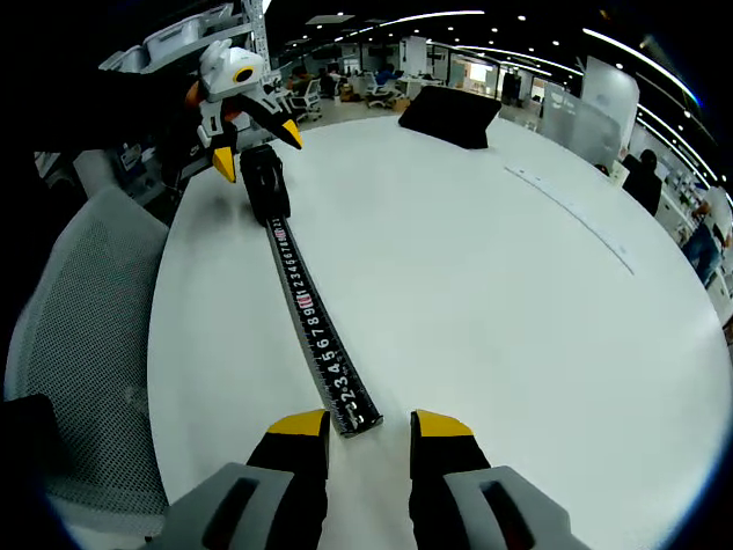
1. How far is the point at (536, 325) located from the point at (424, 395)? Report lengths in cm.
11 centimetres
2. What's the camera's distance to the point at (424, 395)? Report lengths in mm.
139 millimetres
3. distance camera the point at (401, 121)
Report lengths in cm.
54 centimetres
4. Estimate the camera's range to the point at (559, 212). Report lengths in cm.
26 centimetres
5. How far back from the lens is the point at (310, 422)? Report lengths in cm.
9 centimetres
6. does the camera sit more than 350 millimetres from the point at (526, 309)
No
